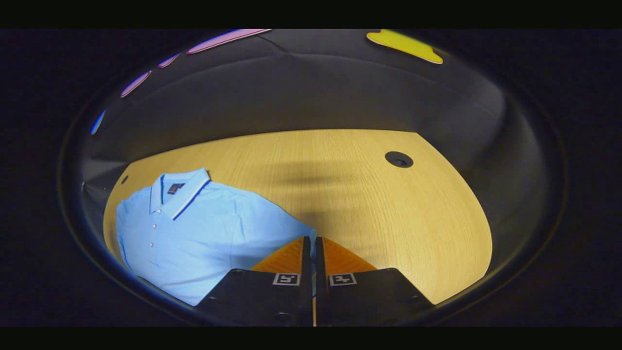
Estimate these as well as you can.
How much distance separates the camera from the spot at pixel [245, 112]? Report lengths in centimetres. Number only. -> 25.5
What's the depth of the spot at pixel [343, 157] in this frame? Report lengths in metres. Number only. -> 0.255
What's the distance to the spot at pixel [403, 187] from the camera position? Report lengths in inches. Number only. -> 8.1
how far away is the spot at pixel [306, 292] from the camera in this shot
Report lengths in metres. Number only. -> 0.057
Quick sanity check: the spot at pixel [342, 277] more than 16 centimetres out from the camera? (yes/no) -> no
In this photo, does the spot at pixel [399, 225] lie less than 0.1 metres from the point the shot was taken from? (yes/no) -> no
